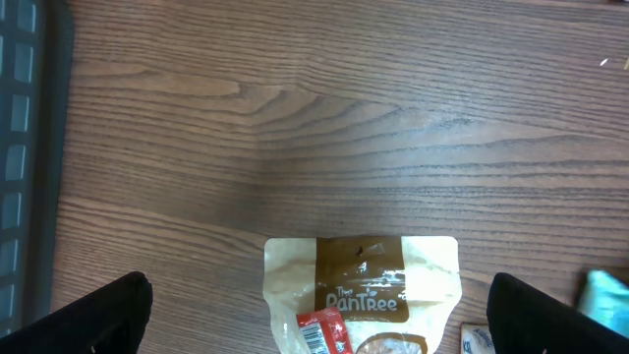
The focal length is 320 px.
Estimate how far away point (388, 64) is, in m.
0.252
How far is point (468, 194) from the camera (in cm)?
25.1
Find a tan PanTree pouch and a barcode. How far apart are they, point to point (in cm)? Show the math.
Tan PanTree pouch: at (380, 276), depth ≈ 24.8 cm
Barcode: at (311, 330), depth ≈ 23.9 cm
Difference in the image plane ≈ 6.6 cm
Depth difference = 24.8 - 23.9 = 0.9 cm
Straight-line distance = √(difference in the image plane² + depth difference²) = √(6.6² + 0.9²) = 6.7 cm
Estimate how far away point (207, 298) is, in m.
0.281
